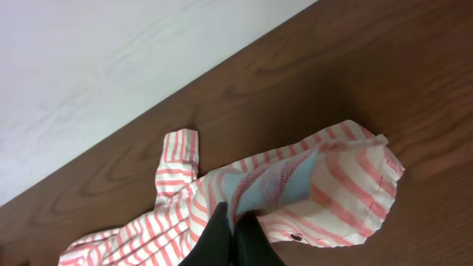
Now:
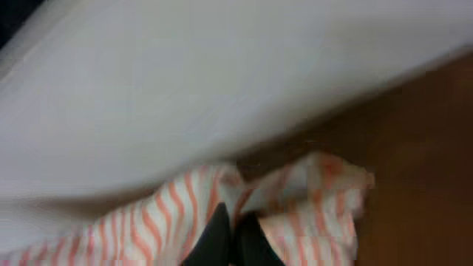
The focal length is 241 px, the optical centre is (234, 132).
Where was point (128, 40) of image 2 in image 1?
out of view
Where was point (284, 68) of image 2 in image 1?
out of view
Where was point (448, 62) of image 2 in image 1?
out of view
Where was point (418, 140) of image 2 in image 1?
[336, 48]
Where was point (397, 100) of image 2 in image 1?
[322, 18]
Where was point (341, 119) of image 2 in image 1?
[276, 39]
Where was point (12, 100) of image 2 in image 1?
out of view
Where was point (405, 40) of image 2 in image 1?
out of view
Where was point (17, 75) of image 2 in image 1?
out of view
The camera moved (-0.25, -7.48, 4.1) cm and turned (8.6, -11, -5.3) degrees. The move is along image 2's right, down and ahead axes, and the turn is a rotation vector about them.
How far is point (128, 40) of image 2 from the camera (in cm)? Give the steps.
Match in image 1: out of view, so can't triangulate
Depth by eye ≈ 30.1 cm
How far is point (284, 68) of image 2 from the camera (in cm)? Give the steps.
Match in image 1: out of view, so can't triangulate
Depth by eye ≈ 36.0 cm
